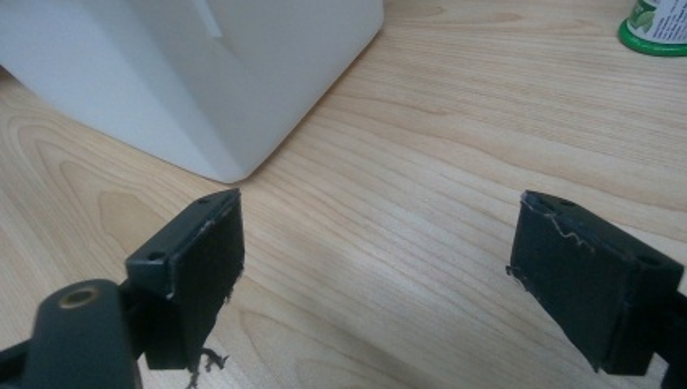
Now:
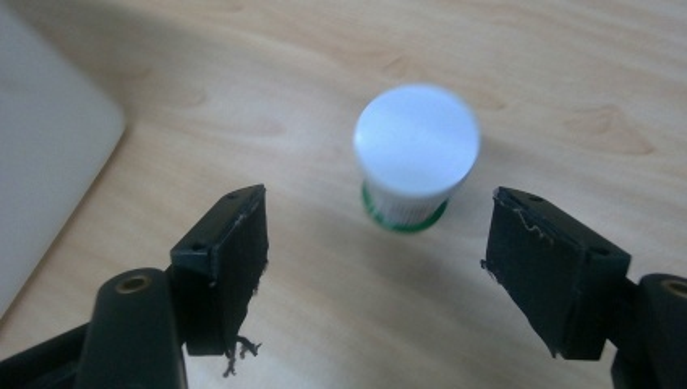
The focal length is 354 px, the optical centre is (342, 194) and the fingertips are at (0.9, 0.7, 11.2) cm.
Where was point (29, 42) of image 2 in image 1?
out of view
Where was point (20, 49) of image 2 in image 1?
out of view
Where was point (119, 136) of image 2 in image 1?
[376, 31]
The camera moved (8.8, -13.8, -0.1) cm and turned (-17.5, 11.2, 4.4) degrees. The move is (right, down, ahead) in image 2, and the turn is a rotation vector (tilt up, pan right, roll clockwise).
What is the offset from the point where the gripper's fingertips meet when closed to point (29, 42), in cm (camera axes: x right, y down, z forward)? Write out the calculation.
Match in image 1: out of view, so can't triangulate
Depth by eye ≈ 13.1 cm
Right of the camera = (x - centre x) * depth / focal length = (29 - 342) * 13.1 / 354 = -11.6 cm
Down from the camera = (y - centre y) * depth / focal length = (42 - 194) * 13.1 / 354 = -5.6 cm
From the fingertips = (right, down, depth) - fingertips = (-11.6, -5.6, 13.1) - (0.9, 0.7, 11.2) = (-12.5, -6.3, 1.9) cm
Between the fingers? no
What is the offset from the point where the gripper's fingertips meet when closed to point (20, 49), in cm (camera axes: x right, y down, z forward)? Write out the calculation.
Match in image 1: out of view, so can't triangulate
Depth by eye ≈ 12.8 cm
Right of the camera ≈ -11.8 cm
Down from the camera ≈ -5.3 cm
From the fingertips = (right, down, depth) - fingertips = (-11.8, -5.3, 12.8) - (0.9, 0.7, 11.2) = (-12.7, -6.0, 1.6) cm
Between the fingers? no
